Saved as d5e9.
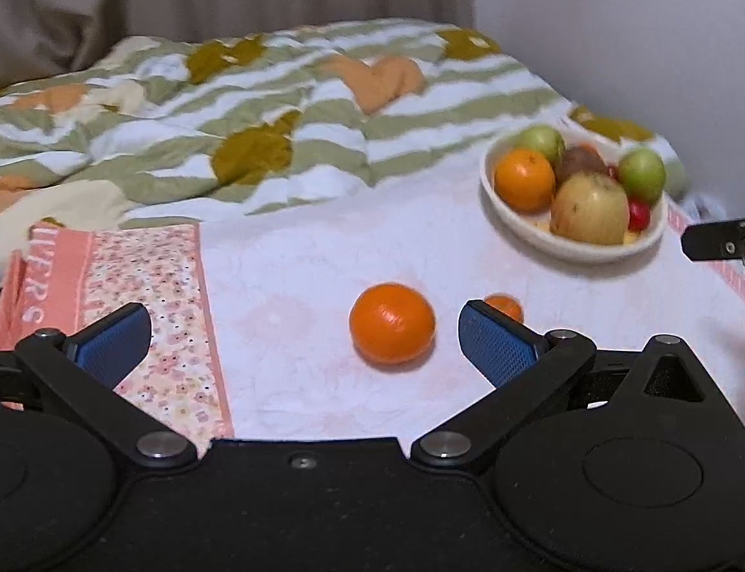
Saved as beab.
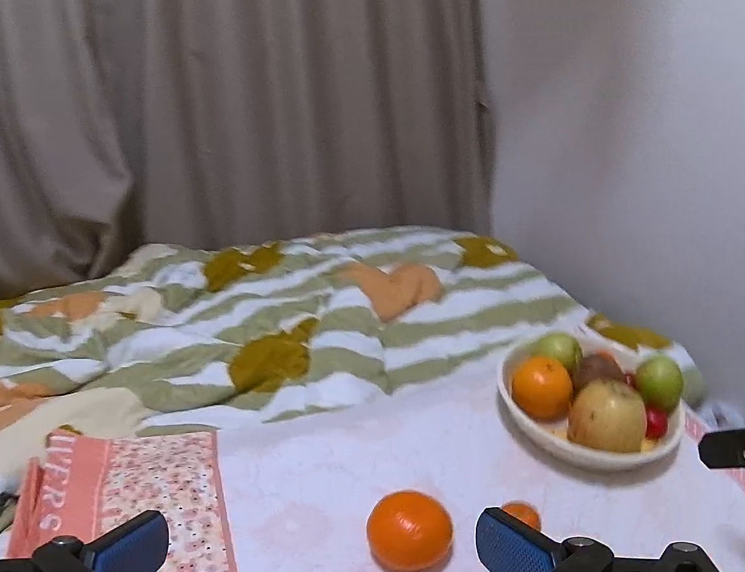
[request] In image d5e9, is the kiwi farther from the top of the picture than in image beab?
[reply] no
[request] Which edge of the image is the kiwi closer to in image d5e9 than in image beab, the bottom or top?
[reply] top
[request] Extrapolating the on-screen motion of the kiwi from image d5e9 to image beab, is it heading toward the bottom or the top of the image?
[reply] the bottom
